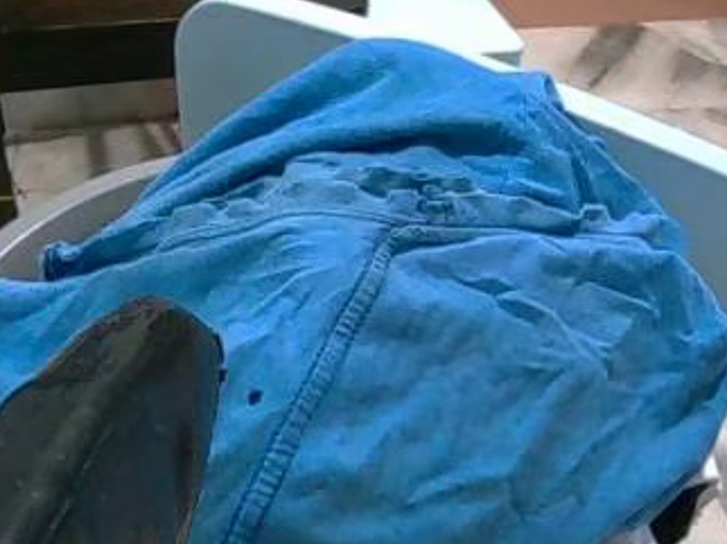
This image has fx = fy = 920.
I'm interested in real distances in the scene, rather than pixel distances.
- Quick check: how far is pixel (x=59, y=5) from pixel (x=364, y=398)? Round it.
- roughly 0.72 m
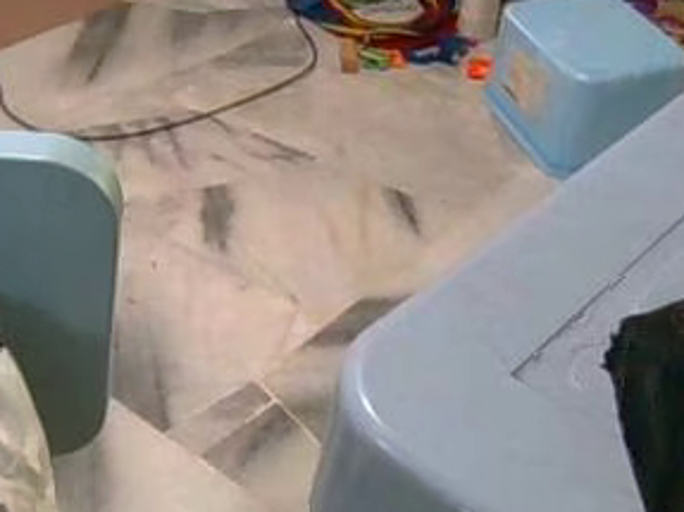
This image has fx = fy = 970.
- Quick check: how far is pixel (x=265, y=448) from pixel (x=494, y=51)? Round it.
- roughly 0.84 m
